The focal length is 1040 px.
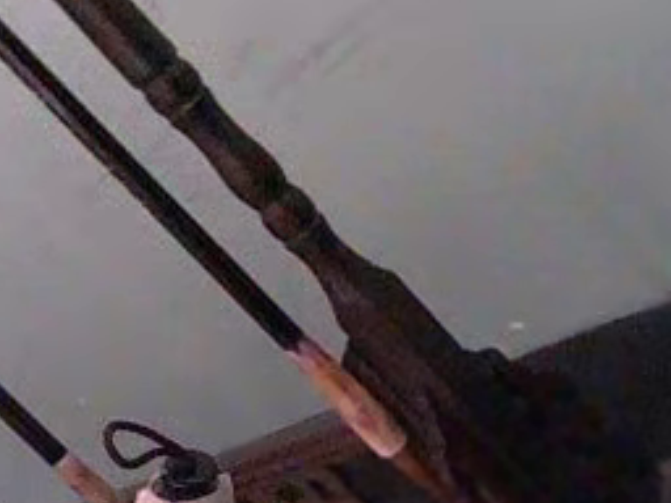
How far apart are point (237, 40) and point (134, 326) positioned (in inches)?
8.23

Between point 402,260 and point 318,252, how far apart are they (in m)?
0.225

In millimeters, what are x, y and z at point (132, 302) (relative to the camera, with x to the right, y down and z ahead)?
(-112, 28, 559)

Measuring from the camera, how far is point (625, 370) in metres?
0.417

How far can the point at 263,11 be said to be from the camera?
1.340 feet

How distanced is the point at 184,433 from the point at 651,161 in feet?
1.098

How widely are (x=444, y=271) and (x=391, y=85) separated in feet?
0.309

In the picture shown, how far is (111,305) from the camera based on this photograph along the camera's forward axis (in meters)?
0.567

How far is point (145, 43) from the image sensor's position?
22.9 centimetres

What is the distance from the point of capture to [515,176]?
42.2cm

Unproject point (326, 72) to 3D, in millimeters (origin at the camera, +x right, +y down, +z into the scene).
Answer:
(-5, -71, 418)

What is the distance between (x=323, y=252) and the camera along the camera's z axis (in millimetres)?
249

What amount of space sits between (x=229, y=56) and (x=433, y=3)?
9.0 centimetres

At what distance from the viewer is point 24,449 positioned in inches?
28.01

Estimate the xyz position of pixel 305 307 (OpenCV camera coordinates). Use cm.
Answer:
(-1.6, 2.8, 51.2)

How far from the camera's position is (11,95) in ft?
1.593

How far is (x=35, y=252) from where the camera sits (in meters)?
0.559
